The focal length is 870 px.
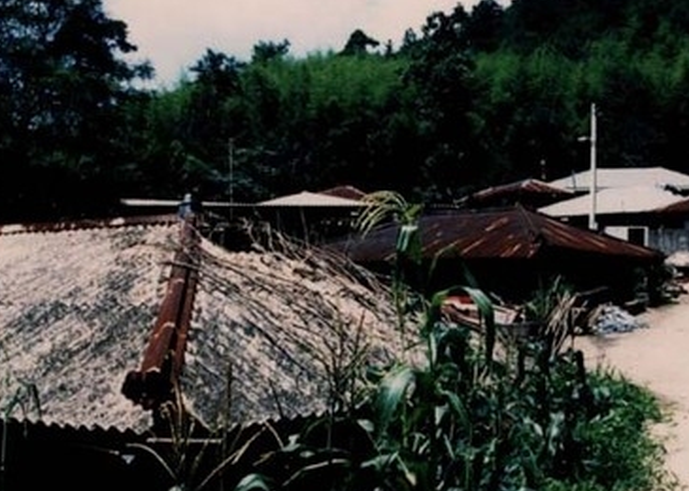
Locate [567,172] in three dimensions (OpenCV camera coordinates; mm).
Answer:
(11947, -3893, 46203)

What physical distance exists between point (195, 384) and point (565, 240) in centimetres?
1389

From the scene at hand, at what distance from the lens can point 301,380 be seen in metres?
4.99

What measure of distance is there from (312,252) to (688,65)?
157 feet

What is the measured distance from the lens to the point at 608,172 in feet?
135

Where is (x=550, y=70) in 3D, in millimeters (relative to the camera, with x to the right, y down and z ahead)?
(11465, -9726, 47828)

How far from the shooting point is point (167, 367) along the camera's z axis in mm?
4456

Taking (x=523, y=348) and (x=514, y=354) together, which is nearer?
(x=523, y=348)

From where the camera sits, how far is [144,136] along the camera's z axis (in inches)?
1207

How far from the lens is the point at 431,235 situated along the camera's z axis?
1845cm

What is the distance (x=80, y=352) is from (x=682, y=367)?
37.0 ft

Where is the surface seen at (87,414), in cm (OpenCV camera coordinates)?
(-128, 84, 448)

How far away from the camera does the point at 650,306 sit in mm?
21597

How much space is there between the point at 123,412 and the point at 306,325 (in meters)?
1.40

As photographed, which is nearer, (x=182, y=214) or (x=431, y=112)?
(x=182, y=214)

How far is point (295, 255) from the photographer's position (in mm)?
6473

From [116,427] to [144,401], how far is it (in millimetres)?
176

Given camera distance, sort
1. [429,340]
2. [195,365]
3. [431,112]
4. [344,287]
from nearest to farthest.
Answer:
[429,340] < [195,365] < [344,287] < [431,112]

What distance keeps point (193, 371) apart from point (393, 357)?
57.2 inches

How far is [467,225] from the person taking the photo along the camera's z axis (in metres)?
18.4

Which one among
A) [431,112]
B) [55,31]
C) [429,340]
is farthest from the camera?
[431,112]

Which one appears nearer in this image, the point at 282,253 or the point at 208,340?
the point at 208,340

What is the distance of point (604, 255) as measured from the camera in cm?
1827
